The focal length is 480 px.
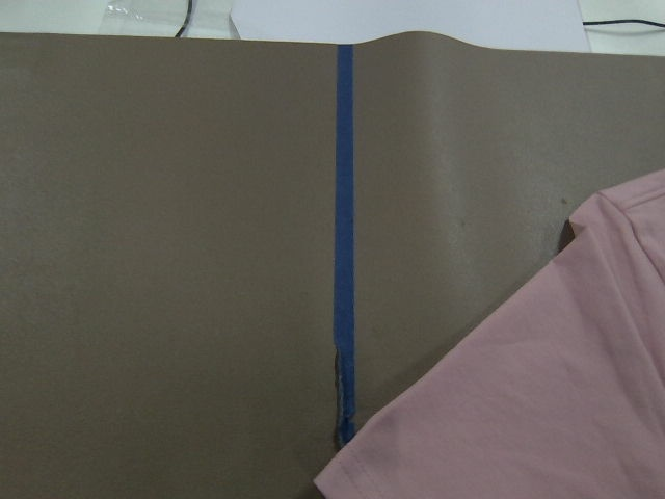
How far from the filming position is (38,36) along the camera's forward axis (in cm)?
30.8

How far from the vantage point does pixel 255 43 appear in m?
0.311

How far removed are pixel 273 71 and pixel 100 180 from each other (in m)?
0.122

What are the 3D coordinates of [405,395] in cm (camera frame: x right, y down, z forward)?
(3.2, 6.3, 21.4)

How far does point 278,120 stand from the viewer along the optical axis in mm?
284

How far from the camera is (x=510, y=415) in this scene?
21.4 cm

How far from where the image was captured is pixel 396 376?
0.221 metres

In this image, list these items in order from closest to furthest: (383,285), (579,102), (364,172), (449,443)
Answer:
(449,443) → (383,285) → (364,172) → (579,102)

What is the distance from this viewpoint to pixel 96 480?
19.7cm

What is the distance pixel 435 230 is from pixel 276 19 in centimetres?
31.8

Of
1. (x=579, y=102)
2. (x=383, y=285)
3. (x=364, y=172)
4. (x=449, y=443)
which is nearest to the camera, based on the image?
(x=449, y=443)

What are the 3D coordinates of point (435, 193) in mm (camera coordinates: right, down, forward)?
(56, -32, 265)

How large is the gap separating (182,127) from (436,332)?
182 millimetres

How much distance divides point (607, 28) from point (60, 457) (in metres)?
0.566

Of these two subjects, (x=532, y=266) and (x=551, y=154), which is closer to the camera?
(x=532, y=266)

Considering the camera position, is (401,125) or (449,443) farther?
(401,125)

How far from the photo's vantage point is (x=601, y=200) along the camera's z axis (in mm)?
266

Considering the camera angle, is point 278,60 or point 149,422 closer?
point 149,422

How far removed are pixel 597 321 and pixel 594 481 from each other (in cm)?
7.3

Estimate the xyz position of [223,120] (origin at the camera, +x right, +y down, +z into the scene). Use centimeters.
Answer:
(-6.4, -7.7, 28.3)

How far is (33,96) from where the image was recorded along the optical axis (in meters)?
0.287

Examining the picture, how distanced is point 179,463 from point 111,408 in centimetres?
3.9

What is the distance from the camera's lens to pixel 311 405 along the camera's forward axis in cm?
21.3
